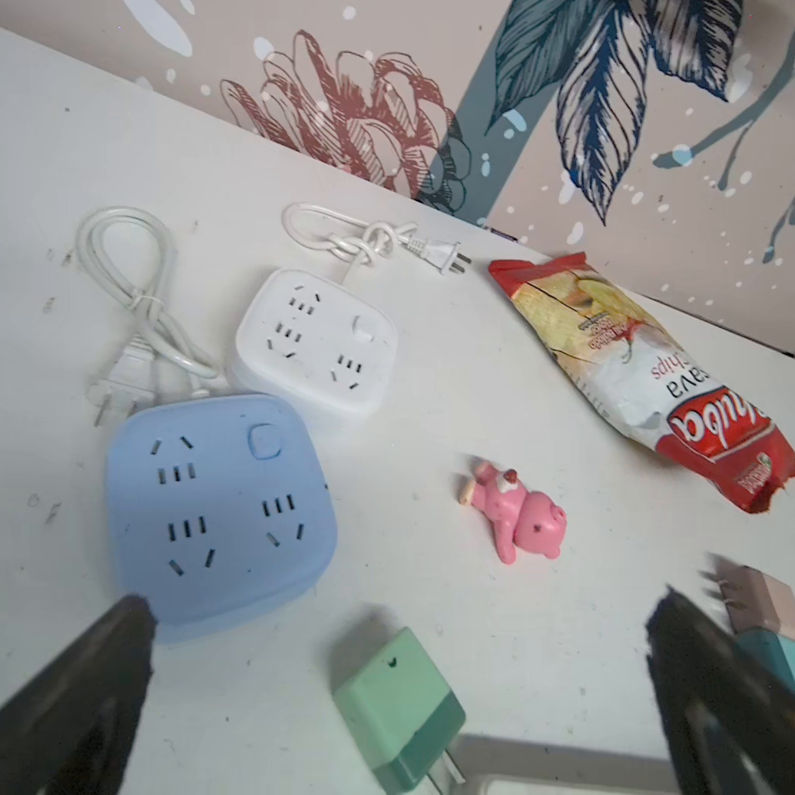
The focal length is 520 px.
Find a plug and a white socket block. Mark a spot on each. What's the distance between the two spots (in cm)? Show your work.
Plug: pixel (439, 252), depth ≈ 47.2 cm
White socket block: pixel (317, 342), depth ≈ 32.4 cm
Gap across the image ≈ 11.3 cm
Depth gap = 47.2 - 32.4 = 14.8 cm
Distance = sqrt(gap across the image^2 + depth gap^2) = sqrt(11.3^2 + 14.8^2) = 18.6 cm
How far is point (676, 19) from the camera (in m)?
0.477
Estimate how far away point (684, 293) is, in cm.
69.7
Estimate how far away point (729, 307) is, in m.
0.717
